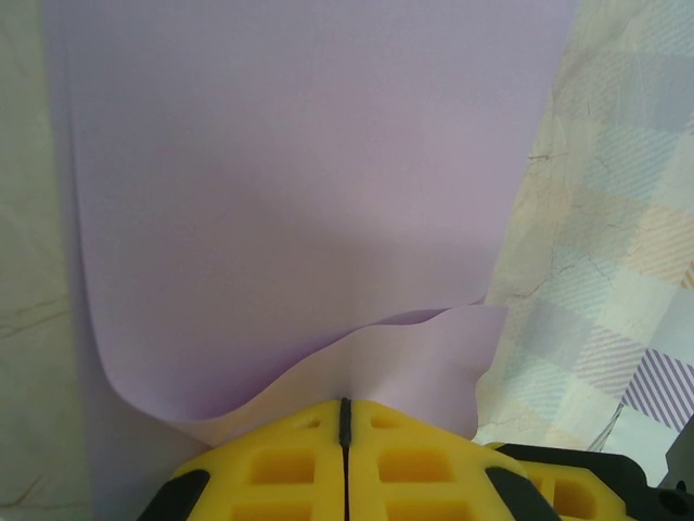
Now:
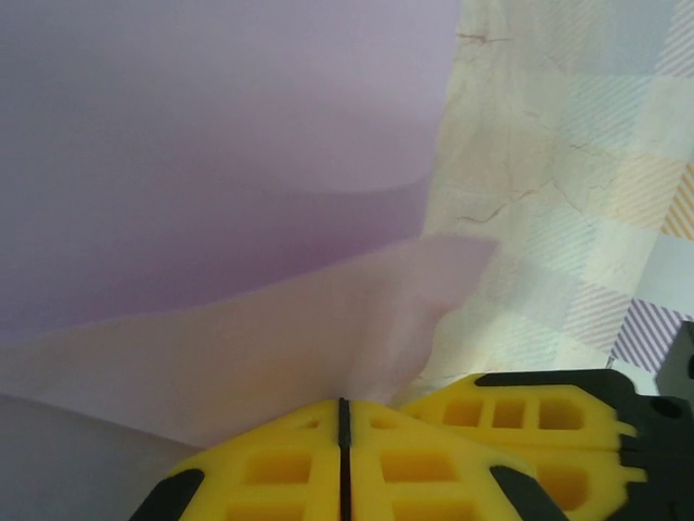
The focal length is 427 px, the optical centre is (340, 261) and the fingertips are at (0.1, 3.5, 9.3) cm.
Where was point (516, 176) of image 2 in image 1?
[557, 256]
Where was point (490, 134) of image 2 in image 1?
[542, 227]
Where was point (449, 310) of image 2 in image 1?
[482, 373]
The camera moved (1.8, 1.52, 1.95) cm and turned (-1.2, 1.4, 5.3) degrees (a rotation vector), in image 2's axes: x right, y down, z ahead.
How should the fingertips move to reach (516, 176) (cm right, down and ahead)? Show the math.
In image 1: (557, 256)
Lens distortion: small
Corrected for the turn = (557, 256) rotated by (1.2, -1.4, -5.3) degrees = (542, 228)
Shift in y = 228 − 176 = 52 px
Pixels from centre = 228 − 261 = -33 px
Depth = (focal length × move down − pixels from centre × move ahead) / shift = (427 × 1.52 − (-33) × 1.95) / 52 = (649.04 − (-64.35)) / 52 = 713.39 / 52 = 13.7 cm
Right of the camera = (x − centre x) × depth / focal length = (516 − 340) × 13.7 / 427 = 5.6 cm
Down from the camera = (y − centre y) × depth / focal length = (176 − 261) × 13.7 / 427 = -2.7 cm
From the fingertips = (right, down, depth) − fingertips = (5.6, -2.7, 13.7) − (0.1, 3.5, 9.3) = (5.5, -6.2, 4.4) cm
Between the fingers? no
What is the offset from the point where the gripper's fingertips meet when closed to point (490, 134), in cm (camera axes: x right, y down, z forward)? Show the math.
In image 1: (542, 227)
Lens distortion: small
Corrected for the turn = (542, 227) rotated by (1.2, -1.4, -5.3) degrees = (525, 201)
Shift in y = 201 − 134 = 67 px
Pixels from centre = 201 − 261 = -60 px
Depth = (focal length × move down − pixels from centre × move ahead) / shift = (427 × 1.52 − (-60) × 1.95) / 67 = (649.04 − (-117)) / 67 = 766.04 / 67 = 11.4 cm
Right of the camera = (x − centre x) × depth / focal length = (490 − 340) × 11.4 / 427 = 4.0 cm
Down from the camera = (y − centre y) × depth / focal length = (134 − 261) × 11.4 / 427 = -3.4 cm
From the fingertips = (right, down, depth) − fingertips = (4.0, -3.4, 11.4) − (0.1, 3.5, 9.3) = (3.9, -6.9, 2.1) cm
Between the fingers? no
